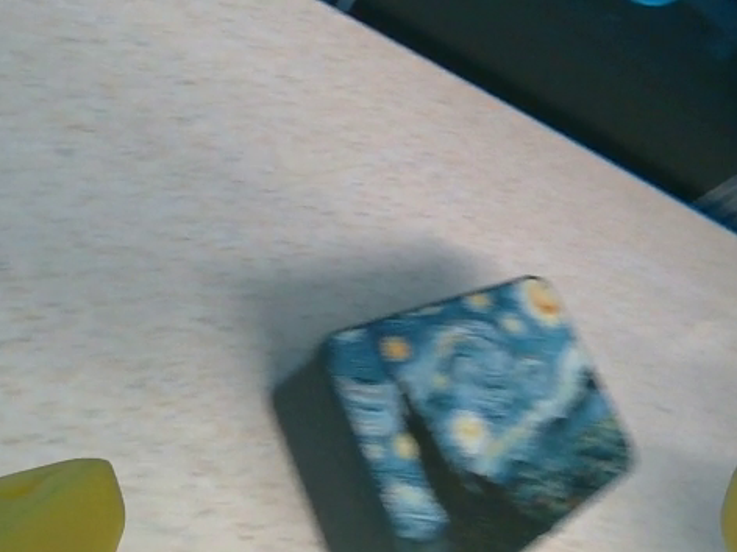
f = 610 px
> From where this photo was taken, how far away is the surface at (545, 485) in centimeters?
About 30.6 cm.
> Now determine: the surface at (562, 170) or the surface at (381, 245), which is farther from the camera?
The surface at (562, 170).
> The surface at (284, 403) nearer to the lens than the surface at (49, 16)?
Yes.
